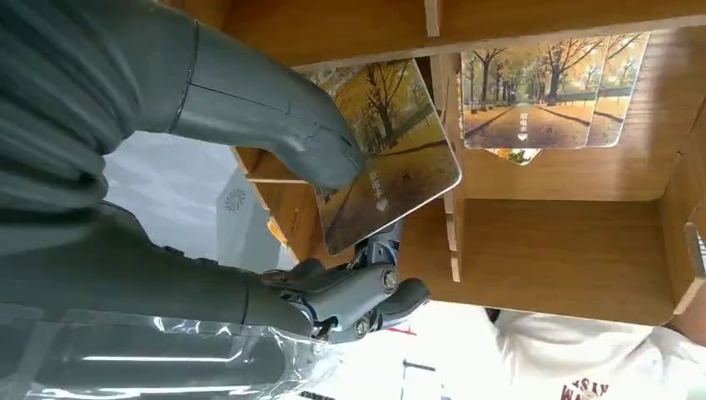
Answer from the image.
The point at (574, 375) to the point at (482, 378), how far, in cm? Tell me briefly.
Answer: The distance from the point at (574, 375) to the point at (482, 378) is 14.8 cm.
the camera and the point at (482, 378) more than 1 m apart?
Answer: no
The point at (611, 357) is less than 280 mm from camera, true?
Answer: no
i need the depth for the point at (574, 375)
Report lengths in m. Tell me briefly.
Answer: From the lens, the point at (574, 375) is about 0.596 m away.
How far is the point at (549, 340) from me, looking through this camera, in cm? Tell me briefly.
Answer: Measured from the camera, the point at (549, 340) is 62.4 cm away.
